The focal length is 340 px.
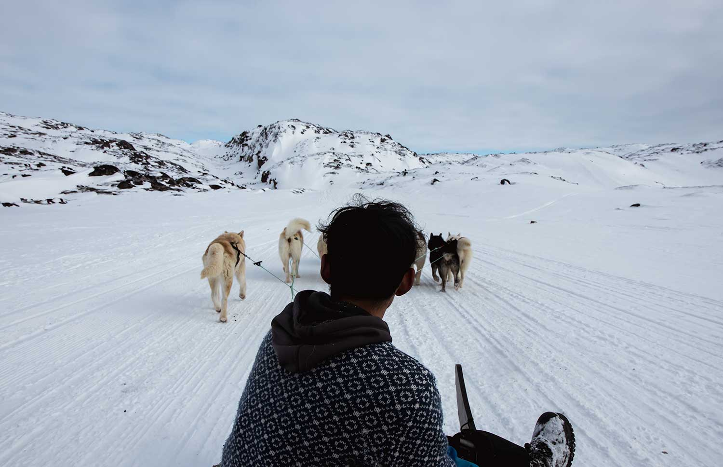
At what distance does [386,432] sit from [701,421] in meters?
3.11

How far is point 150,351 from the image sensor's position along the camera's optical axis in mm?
3717

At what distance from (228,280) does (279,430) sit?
388cm

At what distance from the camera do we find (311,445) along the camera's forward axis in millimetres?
1046

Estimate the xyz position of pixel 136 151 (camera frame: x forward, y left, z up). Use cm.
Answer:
(7438, 4917, 1783)

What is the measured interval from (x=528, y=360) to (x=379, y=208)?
3.06m

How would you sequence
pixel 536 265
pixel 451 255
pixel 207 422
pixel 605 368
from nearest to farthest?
pixel 207 422 < pixel 605 368 < pixel 451 255 < pixel 536 265

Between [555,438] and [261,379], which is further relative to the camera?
[555,438]

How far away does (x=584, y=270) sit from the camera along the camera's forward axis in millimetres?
6824

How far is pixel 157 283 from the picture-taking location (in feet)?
19.9

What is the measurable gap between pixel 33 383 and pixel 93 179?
32.3m

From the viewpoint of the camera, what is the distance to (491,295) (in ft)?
18.3

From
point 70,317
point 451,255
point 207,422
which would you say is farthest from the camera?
point 451,255

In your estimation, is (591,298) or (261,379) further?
(591,298)

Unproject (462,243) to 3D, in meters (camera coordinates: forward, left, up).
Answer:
(5.88, -1.75, -0.17)

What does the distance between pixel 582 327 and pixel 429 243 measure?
293 centimetres

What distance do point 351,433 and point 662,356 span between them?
13.3 ft

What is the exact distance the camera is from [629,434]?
250 cm

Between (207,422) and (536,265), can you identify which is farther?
(536,265)

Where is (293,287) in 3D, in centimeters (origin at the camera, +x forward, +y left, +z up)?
(622, 124, -99)

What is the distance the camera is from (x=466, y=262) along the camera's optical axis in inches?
233

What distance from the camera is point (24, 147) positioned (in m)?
61.3

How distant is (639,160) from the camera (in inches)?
3110
